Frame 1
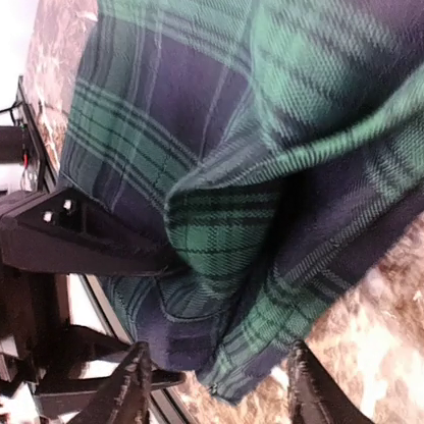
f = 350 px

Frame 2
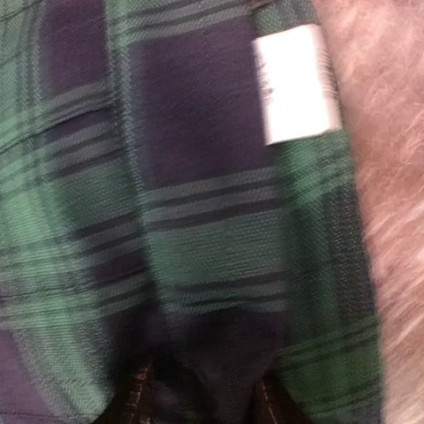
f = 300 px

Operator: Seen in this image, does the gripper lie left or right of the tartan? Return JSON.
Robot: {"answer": "right"}
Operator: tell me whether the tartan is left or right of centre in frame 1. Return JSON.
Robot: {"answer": "right"}
